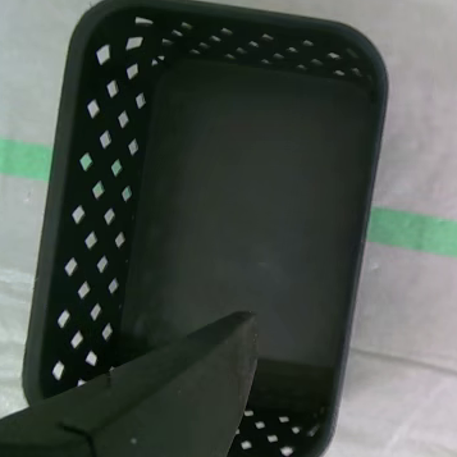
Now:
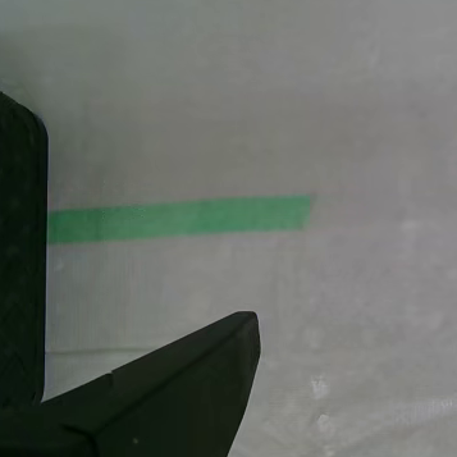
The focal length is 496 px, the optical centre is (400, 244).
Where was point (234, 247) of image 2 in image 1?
out of view
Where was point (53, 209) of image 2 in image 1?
[376, 204]
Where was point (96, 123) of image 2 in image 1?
[437, 122]
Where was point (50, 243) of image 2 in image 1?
[369, 240]
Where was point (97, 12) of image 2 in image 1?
out of view
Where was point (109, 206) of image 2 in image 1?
[435, 217]
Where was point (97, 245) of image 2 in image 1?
[417, 254]
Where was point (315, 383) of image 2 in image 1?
out of view
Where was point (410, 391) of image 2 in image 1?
out of view
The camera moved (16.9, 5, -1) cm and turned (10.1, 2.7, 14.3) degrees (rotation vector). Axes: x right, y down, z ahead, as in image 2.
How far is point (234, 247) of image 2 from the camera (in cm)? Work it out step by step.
Match in image 1: out of view, so can't triangulate
Depth: about 26.7 cm
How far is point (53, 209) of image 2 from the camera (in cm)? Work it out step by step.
Match in image 1: (376, 204)
Lens distortion: too large to triangulate
Depth: about 27.1 cm
